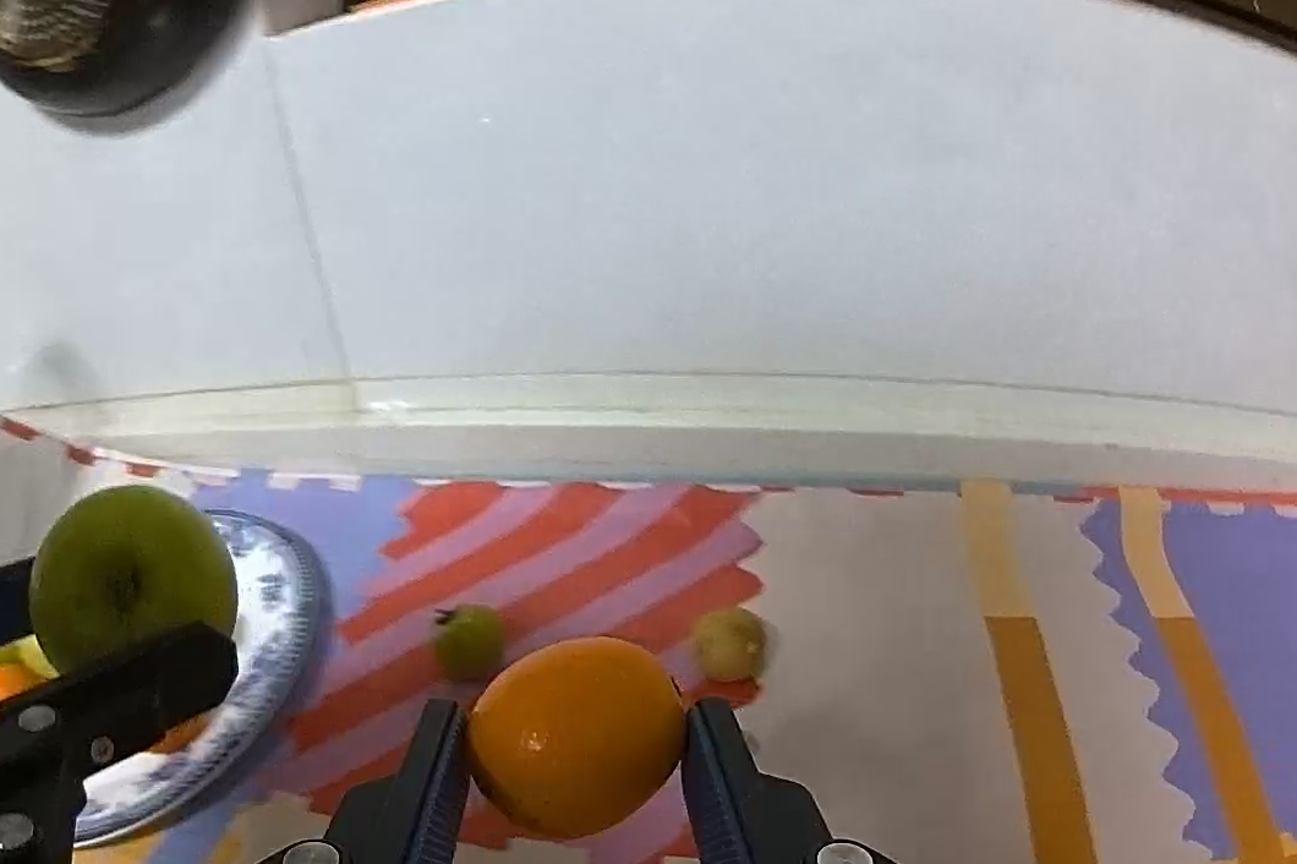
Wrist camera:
how wide would u say the orange is
Around 3.4 centimeters across.

